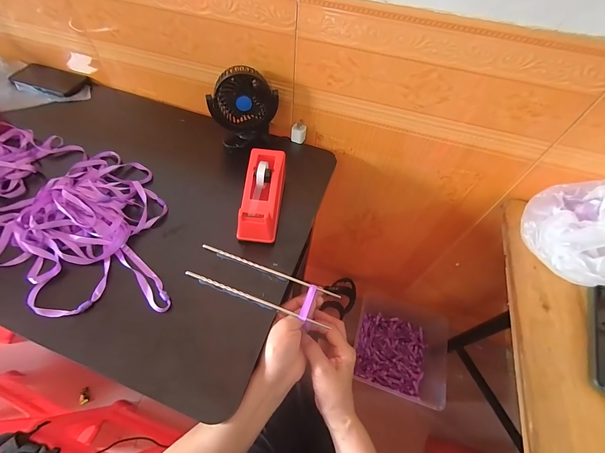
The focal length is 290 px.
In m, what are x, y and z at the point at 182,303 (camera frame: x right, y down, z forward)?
(-0.171, 0.109, 0.407)

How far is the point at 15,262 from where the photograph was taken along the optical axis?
42.7 cm

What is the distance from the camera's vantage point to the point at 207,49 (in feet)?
1.81

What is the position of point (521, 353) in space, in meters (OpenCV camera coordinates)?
(0.311, 0.180, 0.423)

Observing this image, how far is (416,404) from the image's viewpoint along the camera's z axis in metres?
0.96

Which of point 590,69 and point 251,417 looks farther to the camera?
point 590,69

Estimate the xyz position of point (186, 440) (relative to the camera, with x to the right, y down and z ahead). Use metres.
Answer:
(-0.139, 0.257, 0.346)

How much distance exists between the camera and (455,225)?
2.326 feet

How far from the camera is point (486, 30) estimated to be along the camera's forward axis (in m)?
0.40

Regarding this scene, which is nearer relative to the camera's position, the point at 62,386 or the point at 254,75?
the point at 254,75

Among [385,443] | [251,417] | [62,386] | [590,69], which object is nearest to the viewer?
[251,417]

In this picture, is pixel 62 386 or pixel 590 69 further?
pixel 62 386

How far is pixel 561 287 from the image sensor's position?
0.49 m

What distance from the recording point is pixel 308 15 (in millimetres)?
445

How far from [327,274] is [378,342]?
0.32 m

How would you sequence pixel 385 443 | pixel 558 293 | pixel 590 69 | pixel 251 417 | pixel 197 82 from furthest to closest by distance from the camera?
pixel 385 443 > pixel 197 82 > pixel 558 293 > pixel 590 69 > pixel 251 417

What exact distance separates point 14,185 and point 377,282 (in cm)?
97.8

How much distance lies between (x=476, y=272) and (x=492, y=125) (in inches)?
18.38

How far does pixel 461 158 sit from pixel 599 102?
18.8 centimetres

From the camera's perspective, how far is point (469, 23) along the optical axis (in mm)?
395

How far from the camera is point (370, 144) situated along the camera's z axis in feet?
1.95

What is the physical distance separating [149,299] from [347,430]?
0.31 metres

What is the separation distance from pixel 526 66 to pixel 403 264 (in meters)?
0.62
